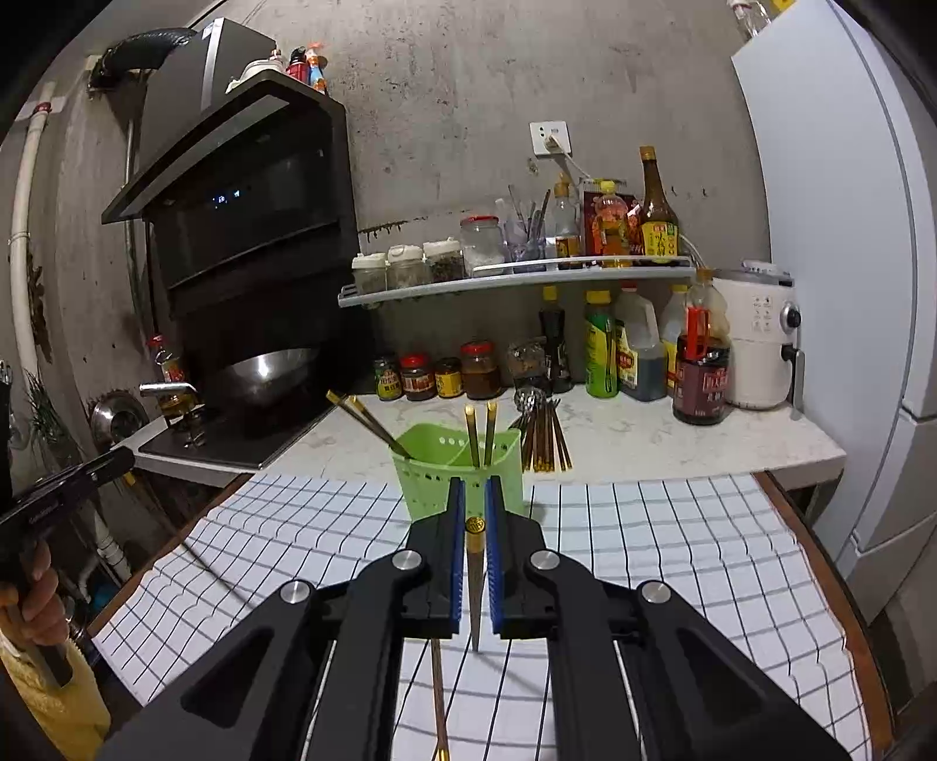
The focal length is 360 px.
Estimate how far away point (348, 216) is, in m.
0.80
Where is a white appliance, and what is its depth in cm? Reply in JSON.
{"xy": [762, 312], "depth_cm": 52.2}
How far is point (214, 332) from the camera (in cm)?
101.9
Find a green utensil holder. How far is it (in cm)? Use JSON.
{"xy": [440, 450], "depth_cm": 45.9}
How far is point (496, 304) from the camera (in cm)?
84.5
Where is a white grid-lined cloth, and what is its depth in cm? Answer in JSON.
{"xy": [714, 537], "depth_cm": 34.8}
